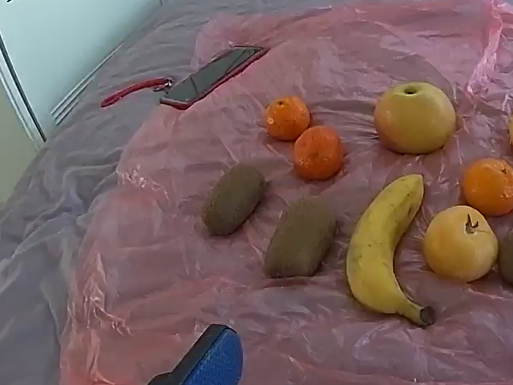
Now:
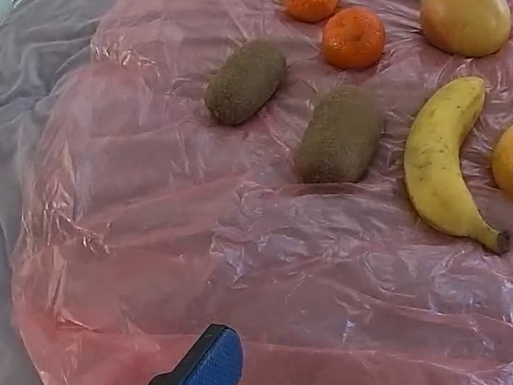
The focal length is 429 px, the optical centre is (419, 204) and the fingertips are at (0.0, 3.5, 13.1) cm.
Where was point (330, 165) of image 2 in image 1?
[286, 264]
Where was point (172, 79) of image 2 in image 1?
[178, 200]
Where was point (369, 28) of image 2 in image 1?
[326, 144]
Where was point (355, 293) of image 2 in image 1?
[295, 360]
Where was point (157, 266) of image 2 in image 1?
[162, 342]
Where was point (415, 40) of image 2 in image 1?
[373, 145]
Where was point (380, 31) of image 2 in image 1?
[336, 145]
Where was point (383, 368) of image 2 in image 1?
out of view
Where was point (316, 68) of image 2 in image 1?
[289, 182]
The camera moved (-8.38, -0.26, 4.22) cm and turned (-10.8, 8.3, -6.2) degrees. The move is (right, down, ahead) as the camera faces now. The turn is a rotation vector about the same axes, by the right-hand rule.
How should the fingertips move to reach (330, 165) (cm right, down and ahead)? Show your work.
Match in image 1: (286, 264)
Lens distortion: small
With the camera's turn undone = (286, 264) rotated by (10.8, -8.3, 6.2) degrees = (213, 165)
Disparity in x = 213 − 330 = -117 px
Pixels from centre = 213 − 419 = -206 px
Depth = (focal length × move right − pixels from centre × move ahead) ÷ disparity = (429 × (-8.38) − (-206) × 4.22) ÷ (-117) = (-3595.02 − (-869.32)) ÷ (-117) = -2725.7 ÷ (-117) = 23.3 cm
Right of the camera = (x − centre x) × depth ÷ focal length = (330 − 419) × 23.3 ÷ 429 = -4.8 cm
Down from the camera = (y − centre y) × depth ÷ focal length = (165 − 204) × 23.3 ÷ 429 = -2.1 cm
From the fingertips = (right, down, depth) − fingertips = (-4.8, -2.1, 23.3) − (0.0, 3.5, 13.1) = (-4.8, -5.6, 10.2) cm
Would closing now pinch that exact spot? no
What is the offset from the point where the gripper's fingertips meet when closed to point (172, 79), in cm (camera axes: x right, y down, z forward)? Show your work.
Match in image 1: (178, 200)
Lens distortion: large, but it has little effect on this depth
With the camera's turn undone = (178, 200) rotated by (10.8, -8.3, 6.2) degrees = (87, 80)
Disparity in x = 87 − 172 = -85 px
Pixels from centre = 87 − 419 = -332 px
Depth = (focal length × move right − pixels from centre × move ahead) ÷ disparity = (429 × (-8.38) − (-332) × 4.22) ÷ (-85) = (-3595.02 − (-1401.04)) ÷ (-85) = -2193.98 ÷ (-85) = 25.8 cm
Right of the camera ≈ -17.4 cm
Down from the camera ≈ -8.9 cm
From the fingertips = (right, down, depth) − fingertips = (-17.4, -8.9, 25.8) − (0.0, 3.5, 13.1) = (-17.4, -12.4, 12.7) cm
Would closing now pinch that exact spot? no
